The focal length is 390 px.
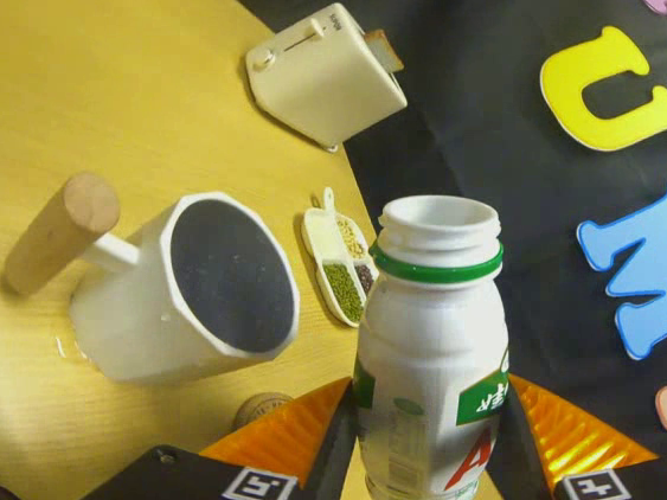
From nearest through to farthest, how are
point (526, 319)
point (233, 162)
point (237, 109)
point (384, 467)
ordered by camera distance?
point (384, 467) < point (233, 162) < point (237, 109) < point (526, 319)

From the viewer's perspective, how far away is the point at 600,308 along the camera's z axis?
0.62m

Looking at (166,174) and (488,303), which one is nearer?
(488,303)

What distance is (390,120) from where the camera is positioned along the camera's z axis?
871mm

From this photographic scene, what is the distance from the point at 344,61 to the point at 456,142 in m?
0.41

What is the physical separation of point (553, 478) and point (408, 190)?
799mm

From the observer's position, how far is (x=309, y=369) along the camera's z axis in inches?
13.35

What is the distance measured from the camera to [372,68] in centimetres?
50.4

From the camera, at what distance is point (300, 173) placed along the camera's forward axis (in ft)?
1.83

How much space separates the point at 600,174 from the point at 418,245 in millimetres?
768

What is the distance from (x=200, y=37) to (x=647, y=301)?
97.5 centimetres

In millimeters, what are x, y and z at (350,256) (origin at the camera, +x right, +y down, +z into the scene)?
(20, 10, 495)

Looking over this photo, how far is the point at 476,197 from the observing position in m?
0.76

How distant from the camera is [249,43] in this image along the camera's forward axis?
656mm

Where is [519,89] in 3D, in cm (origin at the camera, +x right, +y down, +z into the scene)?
(40.4, -42.4, 73.9)

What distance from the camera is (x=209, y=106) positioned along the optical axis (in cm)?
43.2

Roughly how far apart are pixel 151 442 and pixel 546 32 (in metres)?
1.11

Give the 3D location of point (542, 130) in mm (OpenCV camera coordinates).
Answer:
(435, -296, 709)

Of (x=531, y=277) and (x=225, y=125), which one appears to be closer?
(x=225, y=125)

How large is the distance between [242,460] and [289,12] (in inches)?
49.92

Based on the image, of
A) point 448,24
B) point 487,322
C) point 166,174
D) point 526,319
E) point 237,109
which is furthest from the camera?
point 448,24

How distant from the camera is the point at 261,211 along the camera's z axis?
1.361 feet

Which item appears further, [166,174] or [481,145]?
[481,145]
